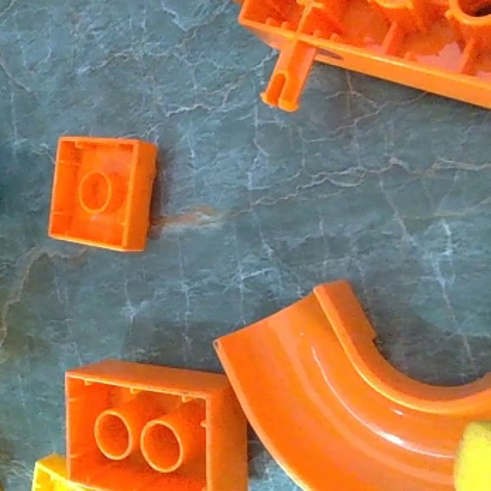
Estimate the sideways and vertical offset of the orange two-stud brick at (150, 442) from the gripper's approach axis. left by 0.008 meters / down by 0.037 meters
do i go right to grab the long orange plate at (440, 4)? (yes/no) yes
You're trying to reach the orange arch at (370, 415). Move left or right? right
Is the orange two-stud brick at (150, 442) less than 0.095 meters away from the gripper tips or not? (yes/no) yes
